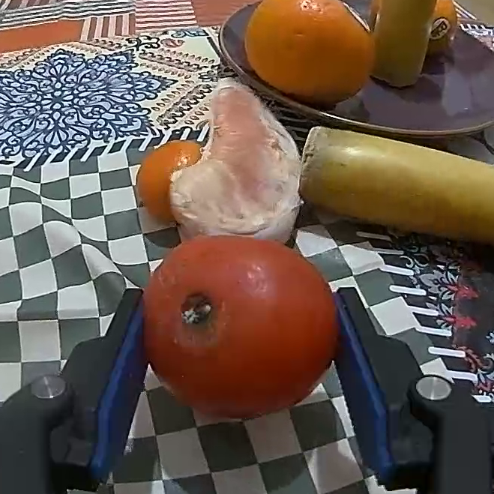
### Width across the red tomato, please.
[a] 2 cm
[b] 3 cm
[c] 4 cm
[c]

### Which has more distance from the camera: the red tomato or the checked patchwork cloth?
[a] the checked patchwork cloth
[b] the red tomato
[a]

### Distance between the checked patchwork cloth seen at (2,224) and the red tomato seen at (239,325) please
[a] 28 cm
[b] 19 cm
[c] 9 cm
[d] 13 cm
[d]

